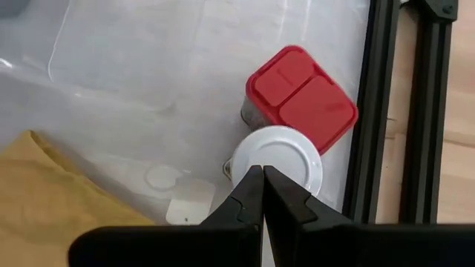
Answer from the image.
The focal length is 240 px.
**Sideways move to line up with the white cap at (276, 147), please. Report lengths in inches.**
right 0.3in

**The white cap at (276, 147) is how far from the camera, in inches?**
around 4.9in

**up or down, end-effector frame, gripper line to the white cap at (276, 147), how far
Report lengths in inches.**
up 0.2in

